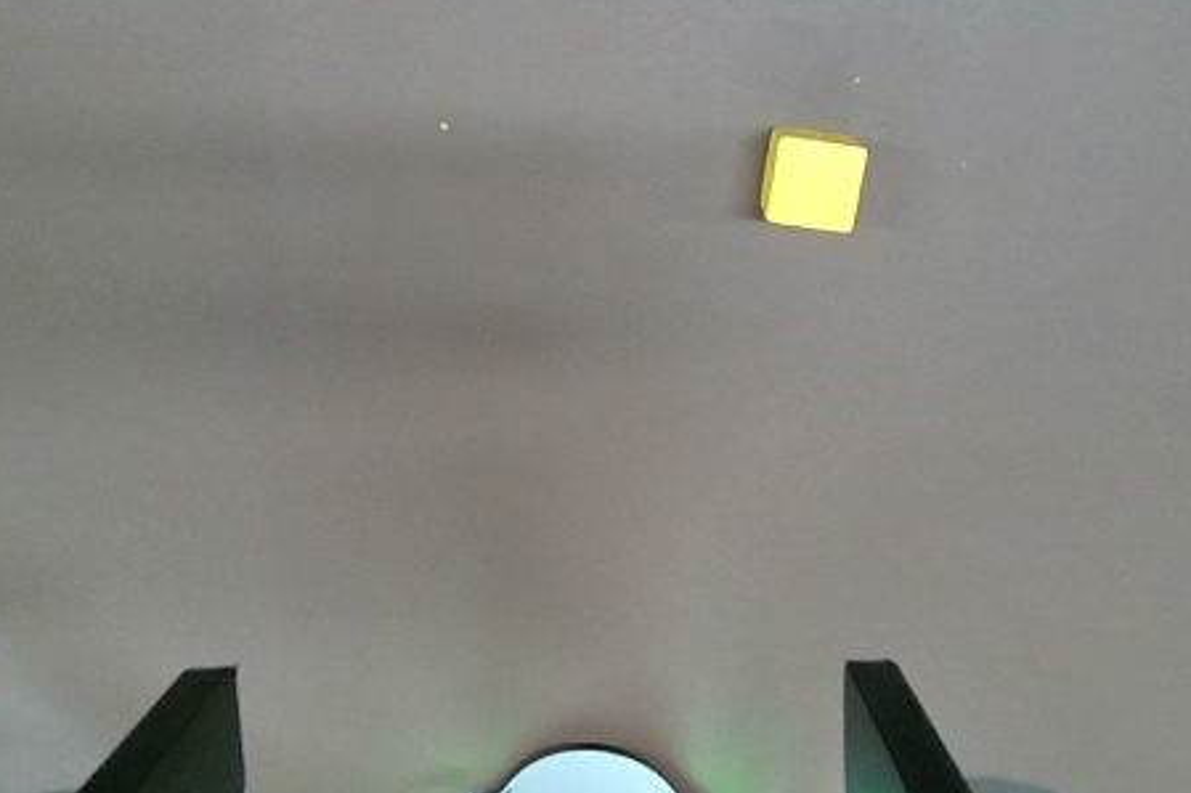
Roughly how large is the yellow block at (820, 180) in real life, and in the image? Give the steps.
Real size ≈ 5.4 cm
Edges: (764, 172), (861, 187)
Size in pixels = √((861 − 764)² + (187 − 172)²) = 98 px
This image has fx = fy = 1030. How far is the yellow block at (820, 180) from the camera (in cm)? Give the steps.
Depth = focal length × real size / size in pixels = 1030 × 5.4 / 98 = 56.8 cm
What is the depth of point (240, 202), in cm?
64.5
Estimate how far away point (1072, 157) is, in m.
0.60
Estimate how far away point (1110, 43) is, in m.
0.58
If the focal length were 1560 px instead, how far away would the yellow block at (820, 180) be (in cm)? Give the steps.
Depth = focal length × real size / size in pixels = 1560 × 5.4 / 98 = 86.0 cm
